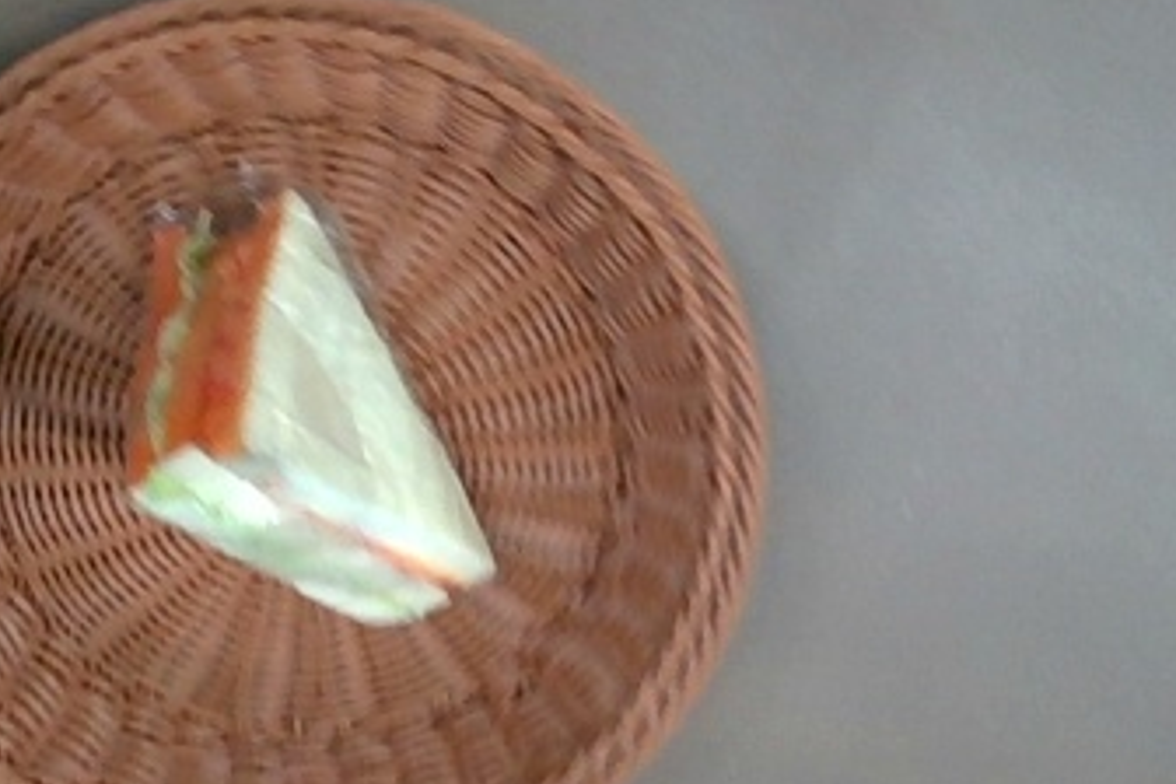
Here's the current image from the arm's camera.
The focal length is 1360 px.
Prompt: Would someone be mistaken to describe the basket near (225, 736) as bigger than the plastic-wrapped triangular sandwich?
Response: no

Prompt: Would a computed width ratio of the basket near (225, 736) over the plastic-wrapped triangular sandwich below one be a mistake?
Response: yes

